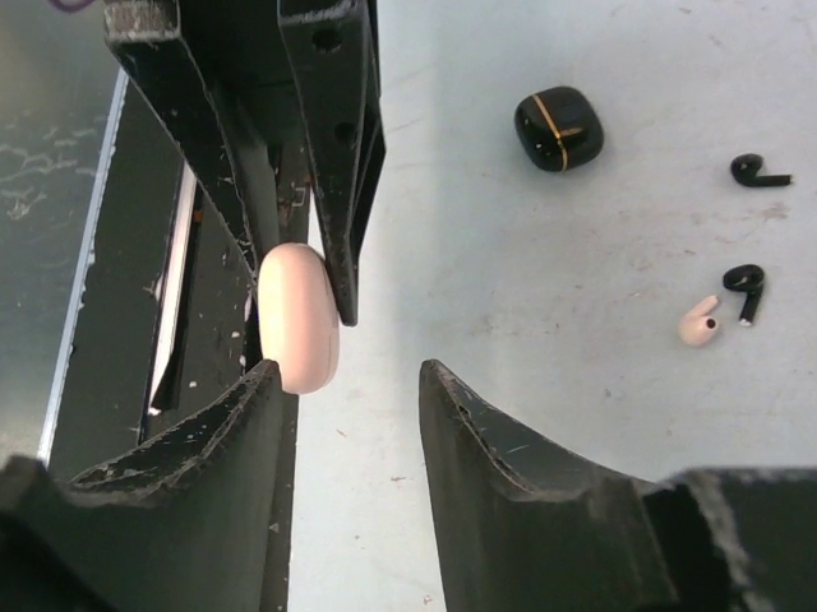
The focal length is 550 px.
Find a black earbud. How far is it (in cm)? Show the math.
Position in the image: (744, 278)
Edge pixels: (738, 267), (758, 308)
Size in the image = √((758 − 738)² + (308 − 267)²) = 46 px
True size ≈ 2.3 cm
Depth = focal length × true size ÷ size in the image = 550 × 2.3 ÷ 46 = 27.5 cm
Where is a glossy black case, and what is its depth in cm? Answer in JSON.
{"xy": [559, 128], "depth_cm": 31.7}
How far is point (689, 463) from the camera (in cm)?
26.6
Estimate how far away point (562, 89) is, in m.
0.328
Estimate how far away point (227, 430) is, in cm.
9.6
